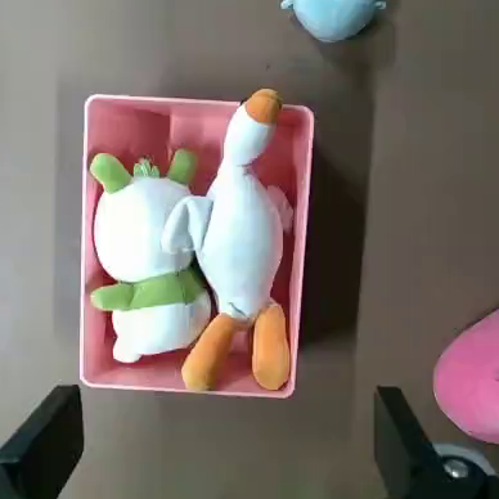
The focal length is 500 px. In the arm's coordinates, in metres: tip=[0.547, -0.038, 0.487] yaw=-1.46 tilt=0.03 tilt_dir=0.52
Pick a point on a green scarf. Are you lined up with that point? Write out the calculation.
Green scarf: at (181, 286)
Going straight down, the gripper lands at: (256, 234)
Error right in the image ~ -0.083 m
Error up in the image ~ -0.056 m
Image right, in the arm's axes = (cos(yaw), sin(yaw)) = (cos(-1.46), sin(-1.46)) = (0.111, -0.994)
Image up, in the arm's axes = (-sin(yaw), cos(yaw)) = (0.994, 0.111)
Move = error right * image right + error up * image up = -0.083 * (0.111, -0.994) + (-0.056) * (0.994, 0.111) = (-0.065, 0.076) m
New position = tip + move = (0.547, -0.038) + (-0.065, 0.076) = (0.482, 0.038) m
Length of the move = sqrt((-0.065)**2 + 0.076**2) = 0.100 m
Lined up (within 0.02 m)? 0.100 >= 0.02, so no
